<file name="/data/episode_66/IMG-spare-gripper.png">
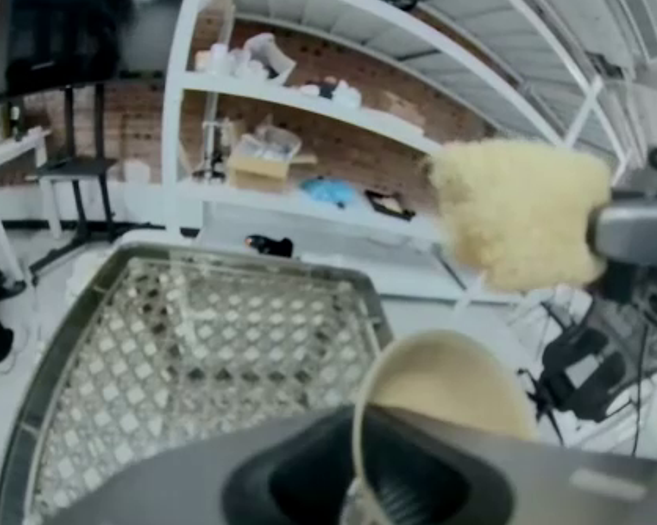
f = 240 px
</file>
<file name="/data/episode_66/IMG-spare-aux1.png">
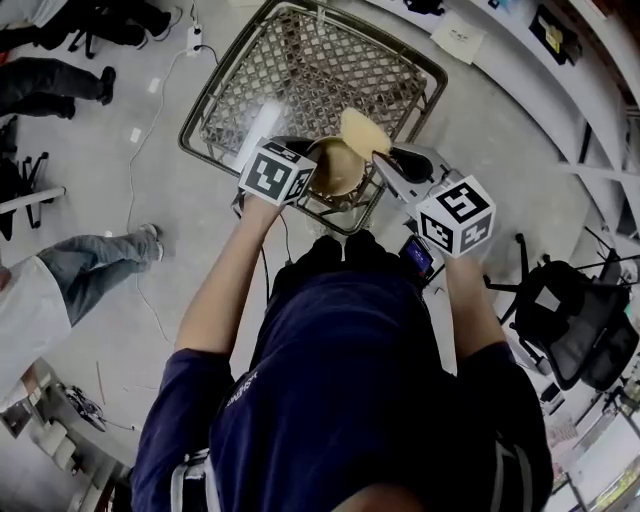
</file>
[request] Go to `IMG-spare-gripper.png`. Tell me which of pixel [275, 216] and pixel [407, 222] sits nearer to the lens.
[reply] pixel [407, 222]
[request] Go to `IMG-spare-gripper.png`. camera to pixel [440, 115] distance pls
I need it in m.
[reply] 1.35
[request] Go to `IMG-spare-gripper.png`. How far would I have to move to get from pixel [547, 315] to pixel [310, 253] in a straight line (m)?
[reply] 2.04
